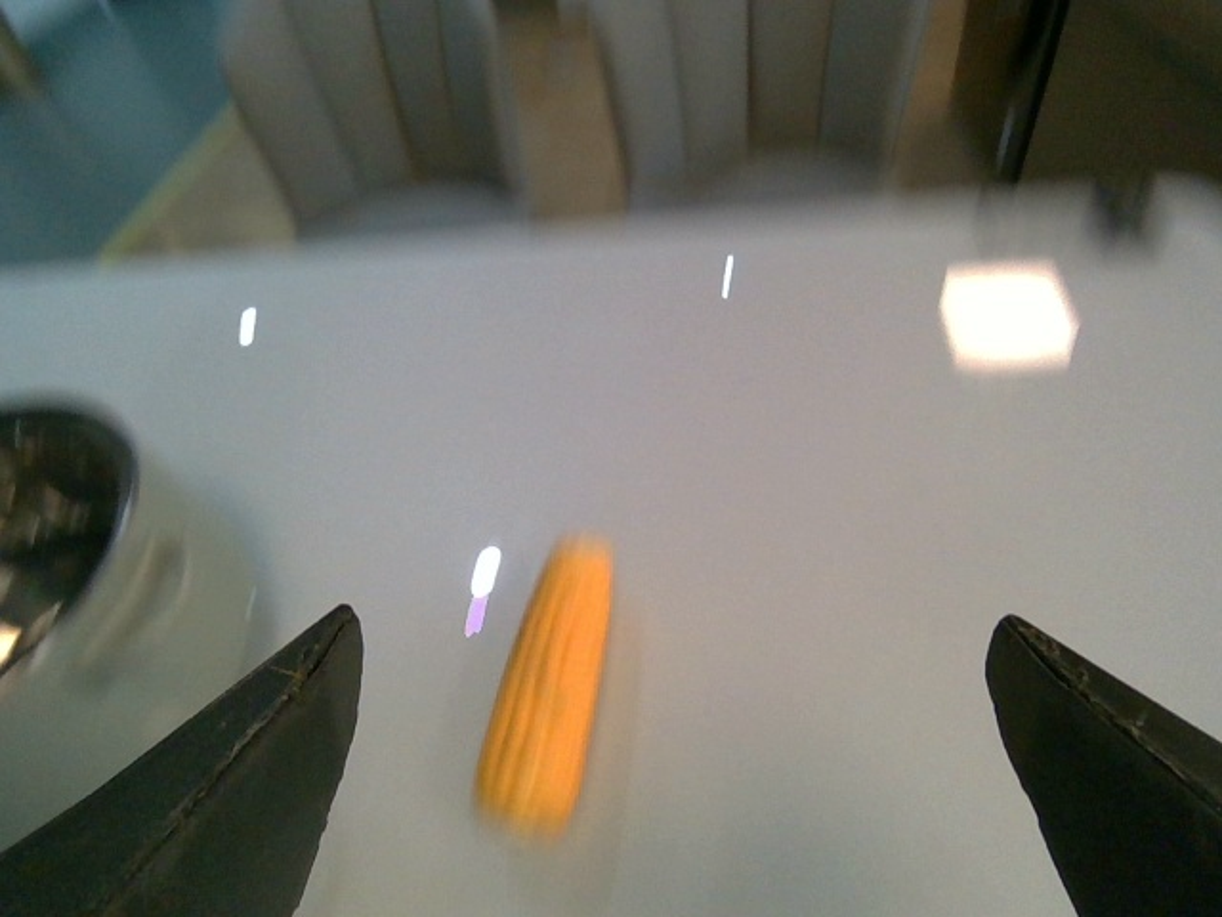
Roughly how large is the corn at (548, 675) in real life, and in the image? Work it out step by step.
True span: about 15.5 cm
Edge pixels: (517, 834), (576, 540)
Span in pixels = sqrt((576 - 517)^2 + (834 - 540)^2) = 300 px
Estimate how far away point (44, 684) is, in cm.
32.2
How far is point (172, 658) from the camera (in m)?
0.382
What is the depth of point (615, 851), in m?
0.365
